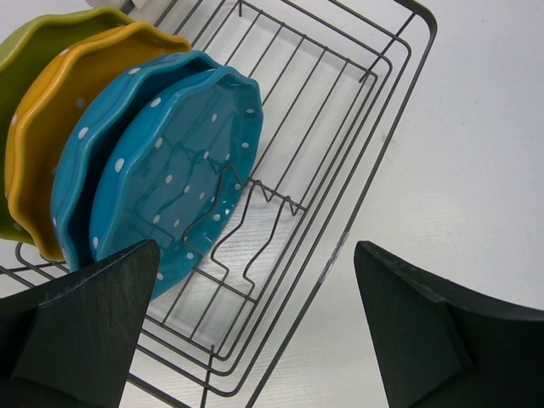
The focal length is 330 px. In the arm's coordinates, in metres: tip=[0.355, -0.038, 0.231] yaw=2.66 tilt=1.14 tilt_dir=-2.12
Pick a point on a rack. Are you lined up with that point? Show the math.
Rack: at (337, 70)
Where the gripper would land, going straight down: (237, 274)
Offset right in the image ≈ 0.117 m
Offset up in the image ≈ 0.251 m
Image right, in the arm's axes = (cos(yaw), sin(yaw)) = (cos(2.66), sin(2.66)) = (-0.886, 0.463)
Image up, in the arm's axes = (-sin(yaw), cos(yaw)) = (-0.463, -0.886)
Move = offset right × image right + offset up × image up = 0.117 × (-0.886, 0.463) + 0.251 × (-0.463, -0.886) = (-0.220, -0.168) m
Target = tip + move = (0.355, -0.038) + (-0.220, -0.168) = (0.135, -0.206) m
Distance to move = √((-0.220)² + (-0.168)²) = 0.277 m
Lined up (within 0.02 m)? 0.277 ≥ 0.02, so no
